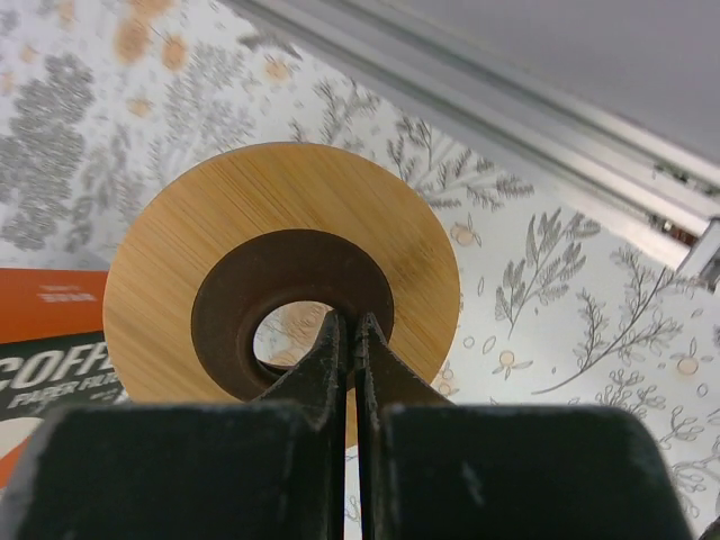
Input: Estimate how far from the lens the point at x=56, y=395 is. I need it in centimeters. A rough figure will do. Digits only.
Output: 26
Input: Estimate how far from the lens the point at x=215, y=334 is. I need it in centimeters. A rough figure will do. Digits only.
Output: 14
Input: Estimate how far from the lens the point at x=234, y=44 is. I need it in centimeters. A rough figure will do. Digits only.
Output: 30
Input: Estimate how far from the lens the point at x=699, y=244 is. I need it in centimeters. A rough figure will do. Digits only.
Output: 23
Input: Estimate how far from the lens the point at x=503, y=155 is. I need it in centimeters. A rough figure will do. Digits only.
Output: 25
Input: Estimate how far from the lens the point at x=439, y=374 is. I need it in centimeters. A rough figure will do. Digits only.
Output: 26
